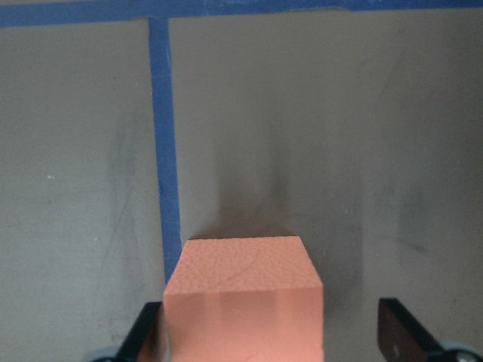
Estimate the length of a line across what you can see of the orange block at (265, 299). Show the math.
Actual size ≈ 5.7 cm
Edge pixels: (164, 299), (322, 299)
Size in the image = 322 − 164 = 158 px
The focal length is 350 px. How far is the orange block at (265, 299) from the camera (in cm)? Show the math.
Depth = focal length × actual size / size in the image = 350 × 5.7 / 158 = 12.6 cm
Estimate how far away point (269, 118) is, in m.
0.172
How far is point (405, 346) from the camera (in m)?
0.121
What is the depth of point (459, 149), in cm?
17.4
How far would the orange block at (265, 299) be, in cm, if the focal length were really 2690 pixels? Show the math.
Depth = focal length × actual size / size in the image = 2690 × 5.7 / 158 = 97.0 cm
